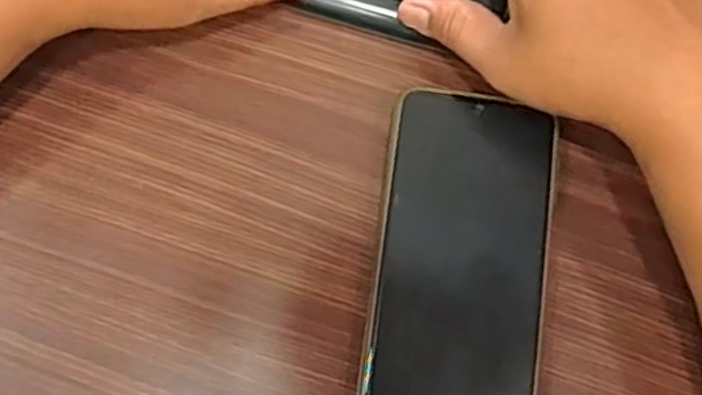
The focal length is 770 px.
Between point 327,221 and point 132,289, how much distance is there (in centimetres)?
9.7

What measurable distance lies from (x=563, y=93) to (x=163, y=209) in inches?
7.35

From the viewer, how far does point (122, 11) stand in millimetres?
330

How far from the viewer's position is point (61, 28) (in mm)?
321

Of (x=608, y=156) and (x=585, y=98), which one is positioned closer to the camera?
(x=585, y=98)

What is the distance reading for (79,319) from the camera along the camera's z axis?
34.6 centimetres

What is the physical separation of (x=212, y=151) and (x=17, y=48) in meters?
0.099

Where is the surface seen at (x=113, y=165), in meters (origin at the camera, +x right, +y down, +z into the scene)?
(-0.115, -0.015, 0.365)

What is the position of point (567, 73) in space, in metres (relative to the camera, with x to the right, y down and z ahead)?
(0.088, -0.051, 0.326)

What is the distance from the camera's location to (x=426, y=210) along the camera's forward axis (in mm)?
359

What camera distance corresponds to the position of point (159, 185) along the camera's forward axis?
1.193 feet

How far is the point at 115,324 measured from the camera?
346 millimetres

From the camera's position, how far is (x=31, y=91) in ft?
1.215

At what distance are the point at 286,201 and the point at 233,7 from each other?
94 mm

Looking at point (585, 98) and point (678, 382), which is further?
point (678, 382)

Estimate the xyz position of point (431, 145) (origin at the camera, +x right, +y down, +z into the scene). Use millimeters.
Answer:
(37, -24, 366)

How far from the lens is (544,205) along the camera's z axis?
0.364 metres

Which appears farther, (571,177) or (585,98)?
(571,177)

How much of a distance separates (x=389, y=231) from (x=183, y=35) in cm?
14.1

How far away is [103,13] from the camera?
327 mm

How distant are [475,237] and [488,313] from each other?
0.116 feet
